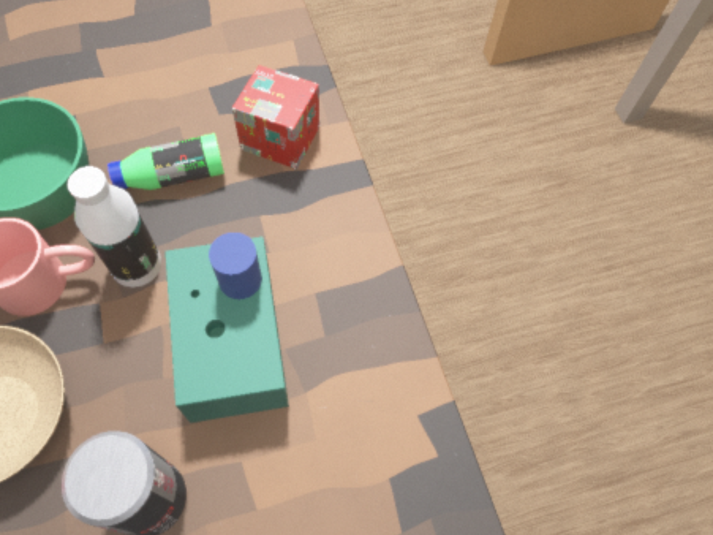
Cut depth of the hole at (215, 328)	2 cm
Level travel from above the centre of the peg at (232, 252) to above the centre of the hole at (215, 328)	5 cm
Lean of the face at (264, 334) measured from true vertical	90 degrees
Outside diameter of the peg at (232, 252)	4 cm
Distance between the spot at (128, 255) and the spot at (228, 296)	11 cm
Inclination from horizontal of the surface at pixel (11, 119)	80 degrees
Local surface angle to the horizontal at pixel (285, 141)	90 degrees
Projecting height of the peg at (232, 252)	5 cm
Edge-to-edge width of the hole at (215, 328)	2 cm
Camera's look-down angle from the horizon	63 degrees
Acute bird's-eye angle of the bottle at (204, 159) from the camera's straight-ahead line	70 degrees
